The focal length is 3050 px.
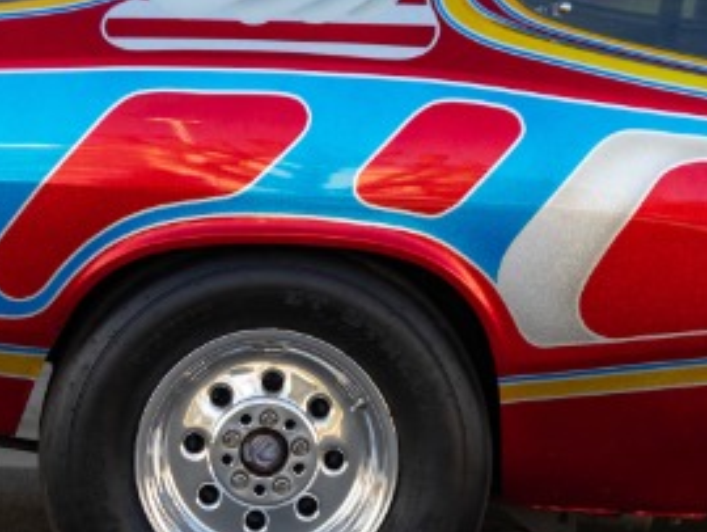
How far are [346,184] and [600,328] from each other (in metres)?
0.52

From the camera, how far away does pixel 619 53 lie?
18.0ft

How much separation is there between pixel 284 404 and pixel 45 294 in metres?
0.48

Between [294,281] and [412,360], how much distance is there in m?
0.25

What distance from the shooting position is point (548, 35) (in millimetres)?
5494

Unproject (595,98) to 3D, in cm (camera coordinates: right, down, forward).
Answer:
(43, -30, 543)

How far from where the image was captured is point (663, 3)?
5.61 meters

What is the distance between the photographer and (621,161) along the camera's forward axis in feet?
17.7

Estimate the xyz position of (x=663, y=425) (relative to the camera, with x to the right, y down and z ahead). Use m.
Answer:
(0.55, 0.28, 5.46)

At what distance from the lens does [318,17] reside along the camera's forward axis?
5.50 meters

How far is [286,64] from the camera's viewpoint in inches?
213

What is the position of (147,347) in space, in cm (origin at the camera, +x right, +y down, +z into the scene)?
(-37, 14, 541)

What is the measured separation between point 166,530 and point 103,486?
15 centimetres

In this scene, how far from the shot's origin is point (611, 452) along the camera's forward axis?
5487 millimetres

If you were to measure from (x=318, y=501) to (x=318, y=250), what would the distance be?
46 centimetres

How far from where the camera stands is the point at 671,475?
18.0ft

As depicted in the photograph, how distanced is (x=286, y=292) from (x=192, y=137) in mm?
323

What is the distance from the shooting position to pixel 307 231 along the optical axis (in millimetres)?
5364
